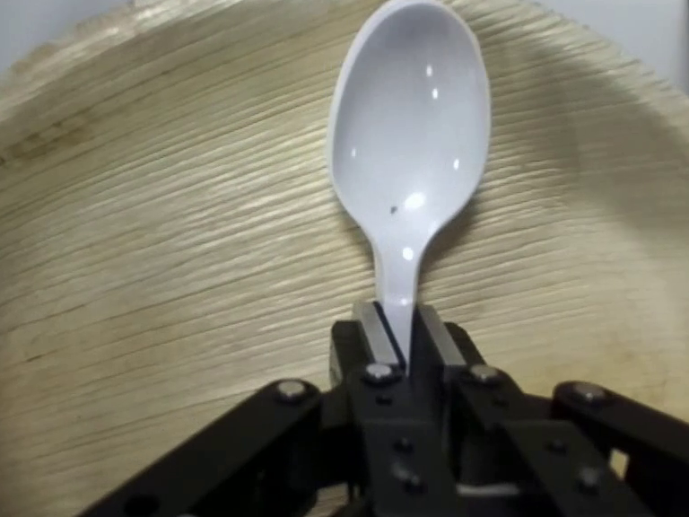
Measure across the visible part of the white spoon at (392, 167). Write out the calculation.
Real size ~ 3.8 cm
Opposite edges: (327, 147), (473, 193)
Size in the image = sqrt((473 - 327)**2 + (193 - 147)**2) = 153 px
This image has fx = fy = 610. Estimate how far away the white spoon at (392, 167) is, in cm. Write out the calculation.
Depth = focal length * real size / size in the image = 610 * 3.8 / 153 = 15.2 cm
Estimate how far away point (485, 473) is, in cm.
11.1
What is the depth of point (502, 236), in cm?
15.8
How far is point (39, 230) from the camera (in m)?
0.159
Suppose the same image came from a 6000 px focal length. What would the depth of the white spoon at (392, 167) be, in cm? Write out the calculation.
Depth = focal length * real size / size in the image = 6000 * 3.8 / 153 = 149.0 cm
